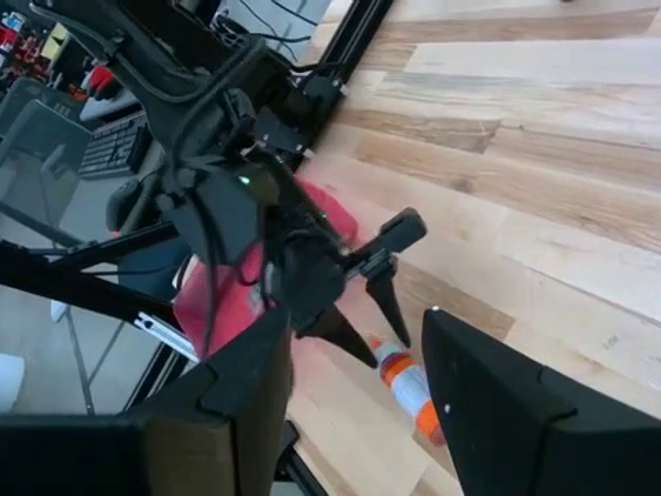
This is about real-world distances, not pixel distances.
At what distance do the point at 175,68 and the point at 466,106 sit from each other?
309 millimetres

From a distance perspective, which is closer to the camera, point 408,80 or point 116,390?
point 408,80

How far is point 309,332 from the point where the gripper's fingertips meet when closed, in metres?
0.270

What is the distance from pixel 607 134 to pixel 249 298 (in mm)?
453

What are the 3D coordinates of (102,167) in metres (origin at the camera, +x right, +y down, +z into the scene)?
(-0.590, -0.208, 1.136)

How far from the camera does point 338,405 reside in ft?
1.513

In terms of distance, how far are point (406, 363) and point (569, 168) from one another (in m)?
0.218

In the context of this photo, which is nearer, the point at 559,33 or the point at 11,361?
the point at 559,33

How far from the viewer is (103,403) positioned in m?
2.858

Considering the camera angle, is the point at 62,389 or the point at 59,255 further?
the point at 62,389

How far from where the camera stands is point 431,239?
1.511 ft

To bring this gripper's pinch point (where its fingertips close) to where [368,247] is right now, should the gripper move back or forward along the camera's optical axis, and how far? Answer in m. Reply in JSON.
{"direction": "forward", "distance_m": 0.257}

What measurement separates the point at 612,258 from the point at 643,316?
48 mm

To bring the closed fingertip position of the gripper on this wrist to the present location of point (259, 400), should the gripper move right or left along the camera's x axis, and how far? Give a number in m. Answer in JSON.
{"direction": "left", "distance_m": 0.019}

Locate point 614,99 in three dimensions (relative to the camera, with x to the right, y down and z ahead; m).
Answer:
(0.241, -0.126, 0.386)

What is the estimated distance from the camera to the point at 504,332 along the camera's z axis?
1.228 feet

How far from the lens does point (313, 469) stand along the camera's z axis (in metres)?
0.451

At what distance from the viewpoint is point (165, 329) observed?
610 millimetres

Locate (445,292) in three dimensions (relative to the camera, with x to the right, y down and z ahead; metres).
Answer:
(0.108, 0.042, 0.426)

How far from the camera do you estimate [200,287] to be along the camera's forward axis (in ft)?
2.138

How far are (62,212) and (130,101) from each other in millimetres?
617

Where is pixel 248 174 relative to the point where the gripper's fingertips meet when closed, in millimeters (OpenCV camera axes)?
(-64, -70, 200)

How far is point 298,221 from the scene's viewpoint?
0.354 m

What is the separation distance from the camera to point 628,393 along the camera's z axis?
30.2 cm

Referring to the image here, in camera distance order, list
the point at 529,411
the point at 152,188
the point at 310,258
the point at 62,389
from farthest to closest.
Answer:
the point at 62,389
the point at 152,188
the point at 310,258
the point at 529,411

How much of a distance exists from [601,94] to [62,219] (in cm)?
144.8

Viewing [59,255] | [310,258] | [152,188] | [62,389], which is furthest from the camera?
[62,389]
